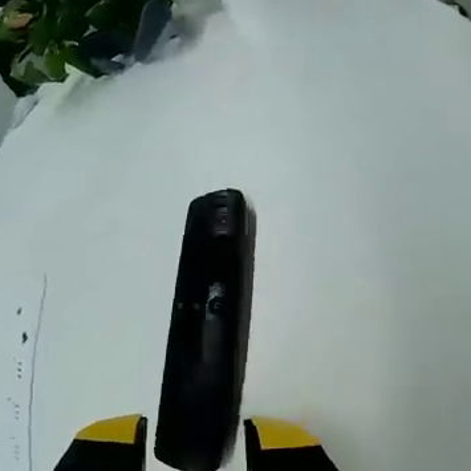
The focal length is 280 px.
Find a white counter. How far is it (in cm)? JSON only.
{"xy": [397, 203], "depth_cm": 12.3}
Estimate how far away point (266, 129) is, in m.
0.179
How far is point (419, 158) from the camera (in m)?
0.120
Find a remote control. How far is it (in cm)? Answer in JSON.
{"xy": [208, 325], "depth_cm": 13.6}
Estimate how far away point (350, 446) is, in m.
0.100
